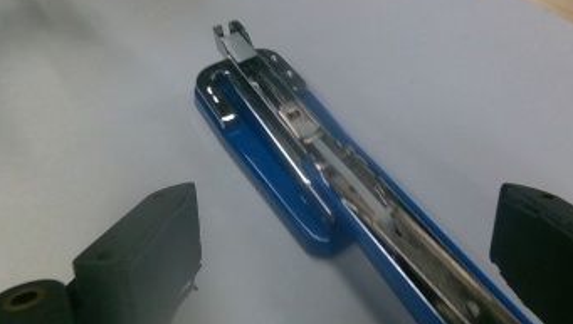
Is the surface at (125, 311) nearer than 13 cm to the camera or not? yes
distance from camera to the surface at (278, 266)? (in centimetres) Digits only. 15.7
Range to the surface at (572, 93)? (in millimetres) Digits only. 209
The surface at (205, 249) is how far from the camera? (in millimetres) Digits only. 164
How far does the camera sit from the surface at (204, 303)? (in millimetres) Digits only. 150
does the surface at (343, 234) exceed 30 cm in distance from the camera no
